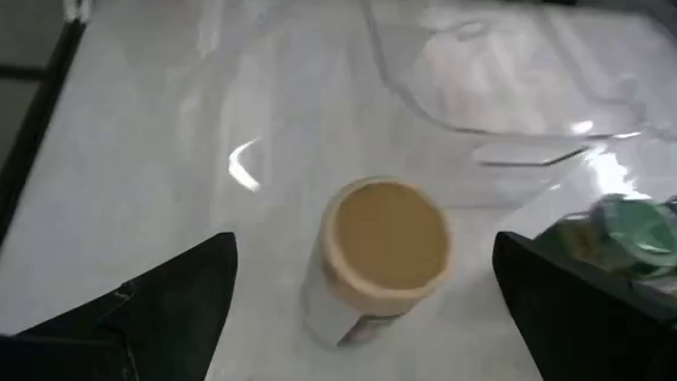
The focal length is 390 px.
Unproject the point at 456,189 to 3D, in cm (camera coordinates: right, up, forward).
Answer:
(10.0, 0.1, 33.0)

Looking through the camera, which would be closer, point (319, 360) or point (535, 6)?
point (319, 360)

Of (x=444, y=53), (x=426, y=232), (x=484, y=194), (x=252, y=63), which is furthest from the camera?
(x=444, y=53)

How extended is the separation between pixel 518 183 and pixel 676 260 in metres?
0.160

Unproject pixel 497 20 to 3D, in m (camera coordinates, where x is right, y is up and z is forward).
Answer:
(0.198, 0.212, 0.482)

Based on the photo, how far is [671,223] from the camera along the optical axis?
0.666 ft

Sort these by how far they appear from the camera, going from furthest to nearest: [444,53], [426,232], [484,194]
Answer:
[444,53] > [484,194] > [426,232]

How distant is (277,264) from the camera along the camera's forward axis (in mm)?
270

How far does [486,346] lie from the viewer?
0.264 m

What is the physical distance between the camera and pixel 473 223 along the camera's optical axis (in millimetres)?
315

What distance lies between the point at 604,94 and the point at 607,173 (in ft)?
0.401

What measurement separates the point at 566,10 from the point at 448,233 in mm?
515

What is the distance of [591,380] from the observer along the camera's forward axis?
74 millimetres

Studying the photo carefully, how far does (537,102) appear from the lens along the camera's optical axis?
0.410 meters

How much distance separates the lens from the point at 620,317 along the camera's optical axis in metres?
0.066

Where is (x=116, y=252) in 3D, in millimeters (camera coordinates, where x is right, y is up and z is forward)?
(-146, -41, 254)

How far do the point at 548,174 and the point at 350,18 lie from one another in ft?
0.868

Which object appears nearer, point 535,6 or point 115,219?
point 115,219

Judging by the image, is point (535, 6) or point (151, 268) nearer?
point (151, 268)

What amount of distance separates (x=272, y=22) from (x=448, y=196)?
256 millimetres

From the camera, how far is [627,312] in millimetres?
65

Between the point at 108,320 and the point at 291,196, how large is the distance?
239mm

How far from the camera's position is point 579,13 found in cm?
52.5
